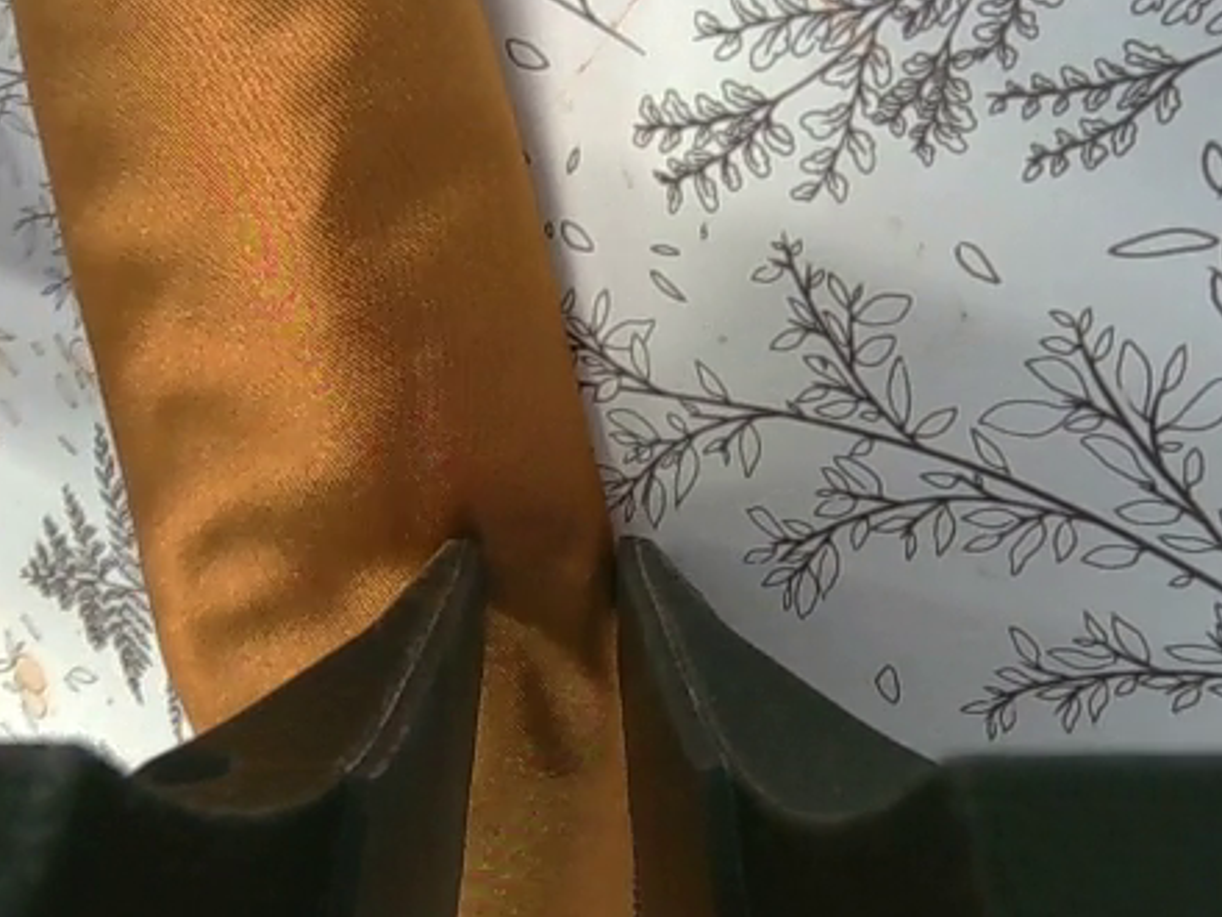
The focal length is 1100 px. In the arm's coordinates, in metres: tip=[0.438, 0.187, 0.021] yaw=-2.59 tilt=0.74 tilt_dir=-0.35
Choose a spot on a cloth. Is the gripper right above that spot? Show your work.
Cloth: at (298, 201)
Where the gripper would land: (552, 564)
Error right in the picture ≈ -0.022 m
Error up in the picture ≈ 0.049 m
Picture right, in the arm's axes = (cos(yaw), sin(yaw)) = (cos(-2.59), sin(-2.59)) = (-0.852, -0.524)
Picture up, in the arm's axes = (-sin(yaw), cos(yaw)) = (0.524, -0.852)
Move = error right · picture right + error up · picture up = -0.022 · (-0.852, -0.524) + 0.049 · (0.524, -0.852) = (0.044, -0.030) m
New position = tip + move = (0.438, 0.187) + (0.044, -0.030) = (0.482, 0.157) m
Length of the move = √(0.044² + (-0.030)²) = 0.053 m
Lined up (within 0.02 m)? 0.053 ≥ 0.02, so no
